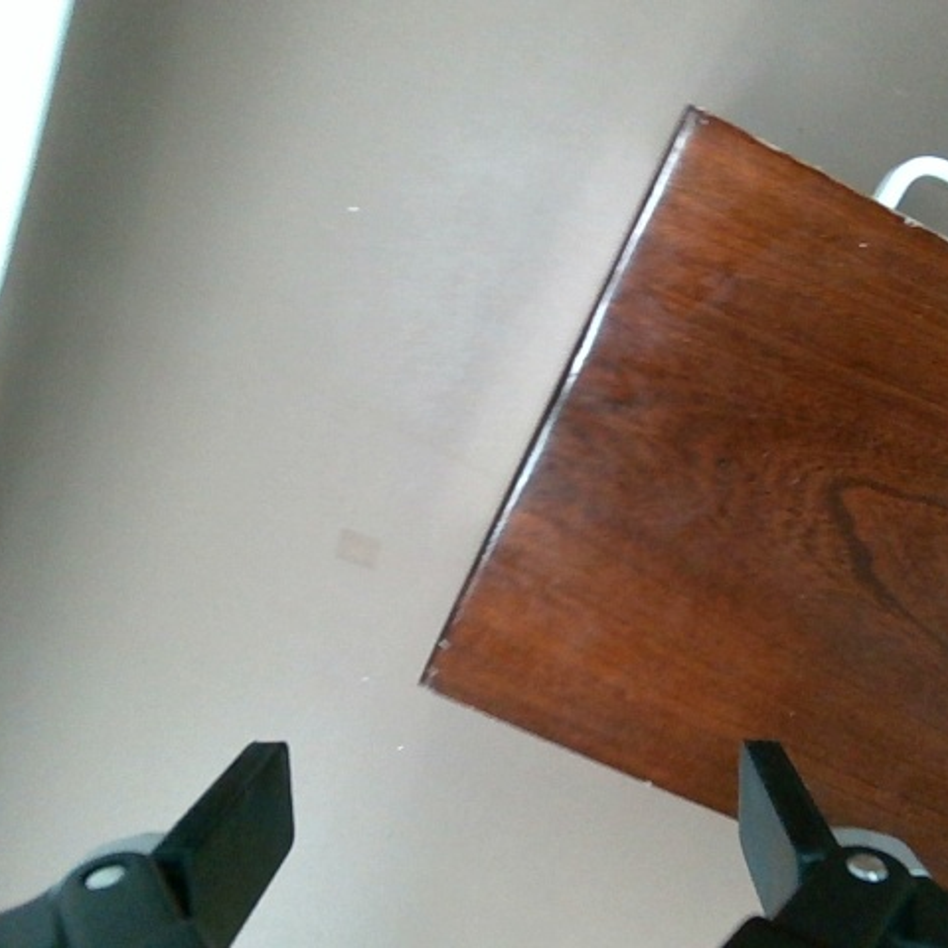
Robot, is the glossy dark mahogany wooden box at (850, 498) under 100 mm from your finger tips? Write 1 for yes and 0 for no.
0
